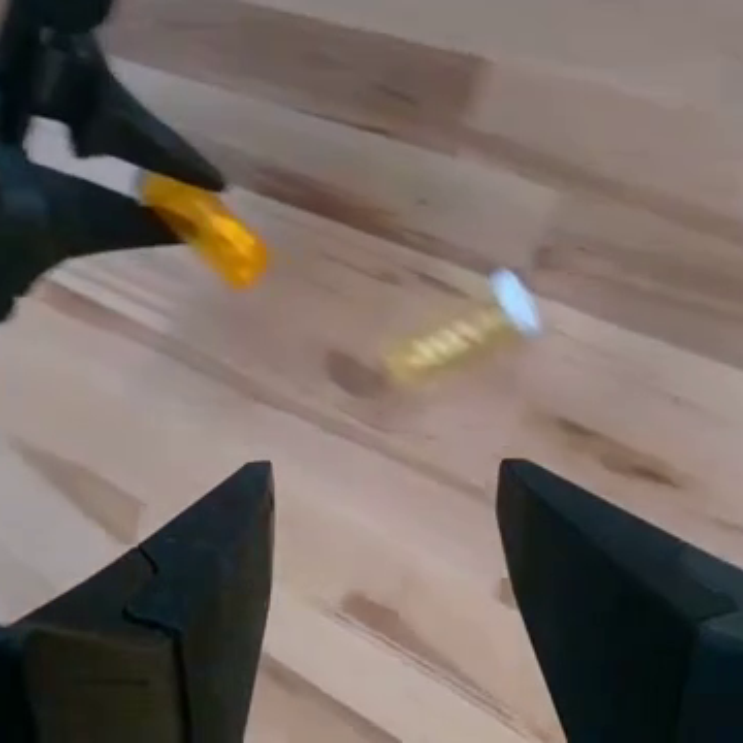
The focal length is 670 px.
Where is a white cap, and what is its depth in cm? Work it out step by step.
Position in the image: (514, 298)
Endpoints: (496, 271), (538, 332)
Apparent size = sqrt((538 - 496)^2 + (332 - 271)^2) = 74 px
Physical size: about 3.2 cm
Depth = focal length * physical size / apparent size = 670 * 3.2 / 74 = 29.0 cm
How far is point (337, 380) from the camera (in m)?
0.324
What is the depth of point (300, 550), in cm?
33.7
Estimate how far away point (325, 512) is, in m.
0.331
